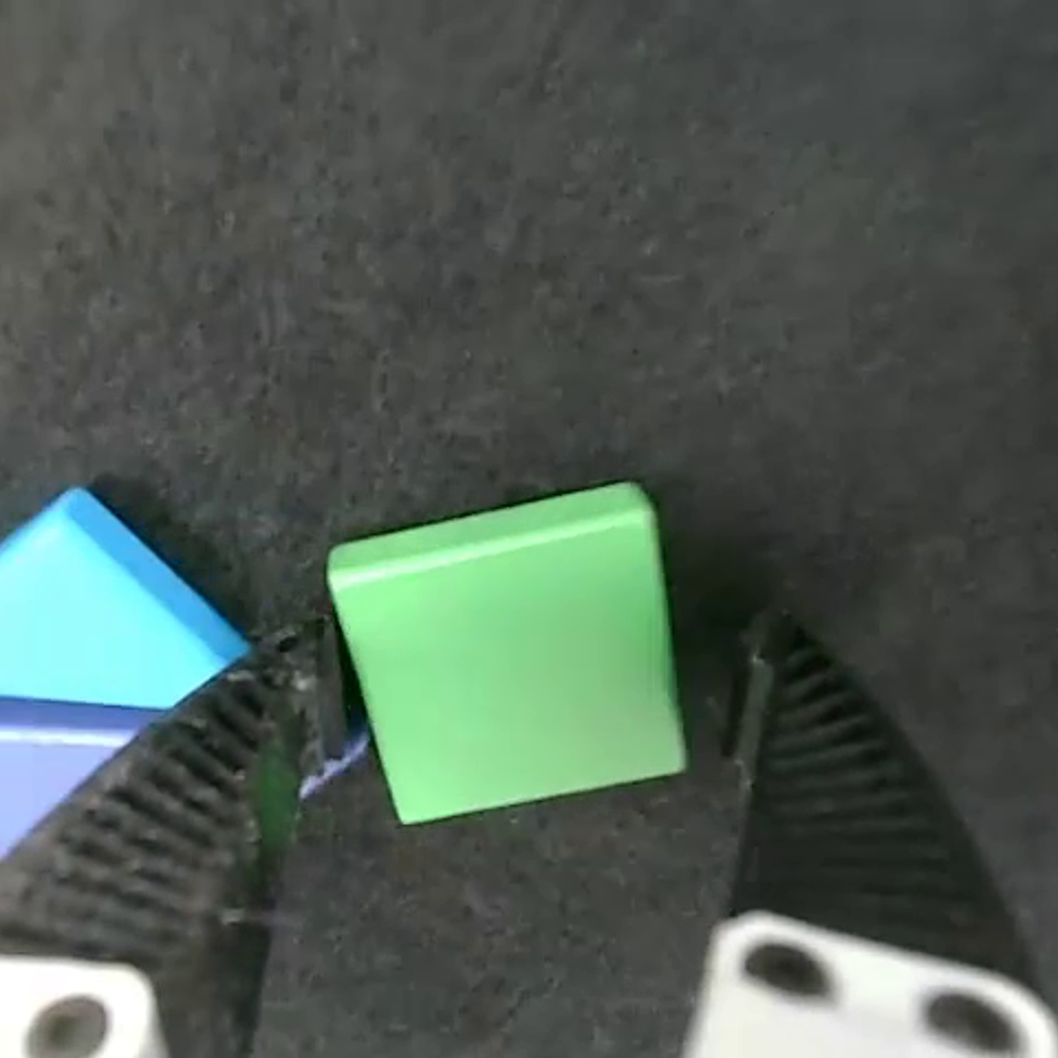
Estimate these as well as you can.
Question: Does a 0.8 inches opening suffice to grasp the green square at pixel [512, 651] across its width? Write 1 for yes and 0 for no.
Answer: 0

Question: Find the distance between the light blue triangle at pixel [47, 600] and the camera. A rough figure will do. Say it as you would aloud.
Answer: Four inches

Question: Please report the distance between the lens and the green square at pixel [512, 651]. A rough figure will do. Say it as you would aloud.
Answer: Four inches

